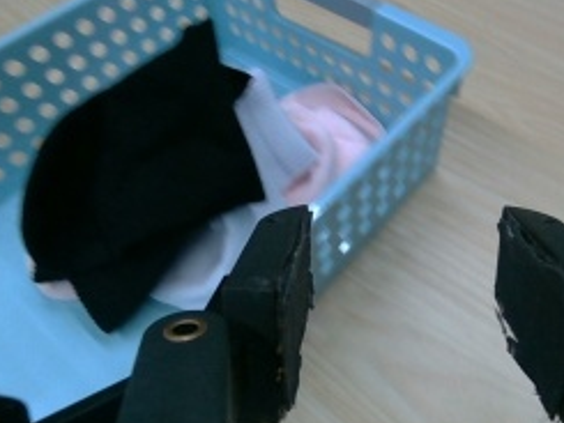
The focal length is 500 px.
[request] distance camera the black cloth at (x=134, y=168)
[reply] Approximately 26.0 centimetres
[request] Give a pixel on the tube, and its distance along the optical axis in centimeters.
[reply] Not found
[request] For this photo, is the light-blue perforated basket at (x=424, y=44) or the spot at (x=360, y=175) closer to the camera?
[reply] The spot at (x=360, y=175)
